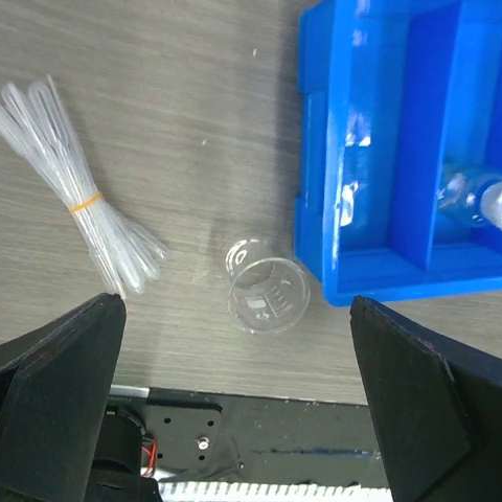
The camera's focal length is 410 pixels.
### Compute the distance along the gripper's forward axis from the finger tips to the blue divided bin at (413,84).
20.6 cm

### To center the gripper on the blue divided bin, go left or right?
right

